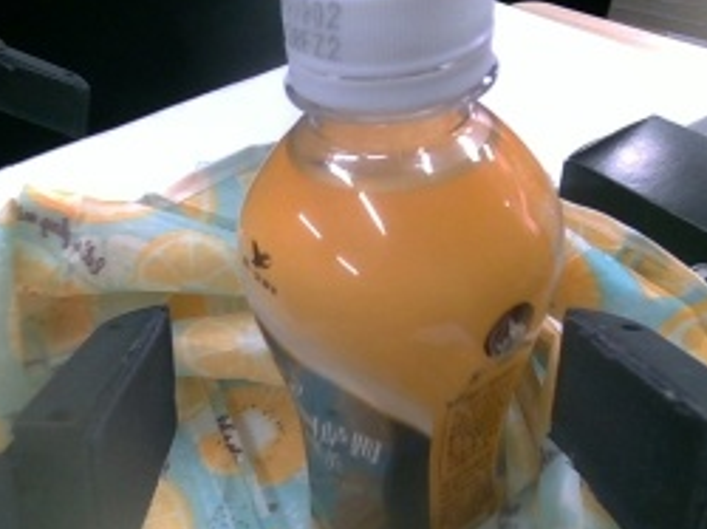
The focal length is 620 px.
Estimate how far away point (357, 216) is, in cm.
9.3
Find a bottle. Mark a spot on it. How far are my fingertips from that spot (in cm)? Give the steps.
Where the fingertips would meet: pixel (358, 343), depth ≈ 11.2 cm
Bottle: pixel (391, 253), depth ≈ 9.3 cm
Forward = object depth − fingertip depth = 9.3 − 11.2 = -1.9 cm
Right of the fingertips ≈ 0.3 cm
Down from the fingertips ≈ -1.5 cm
Distance = √(forward² + right² + down²) = √((-1.9)² + 0.3² + (-1.5)²) = 2.4 cm
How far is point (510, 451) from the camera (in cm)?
14.2
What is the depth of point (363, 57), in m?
0.081
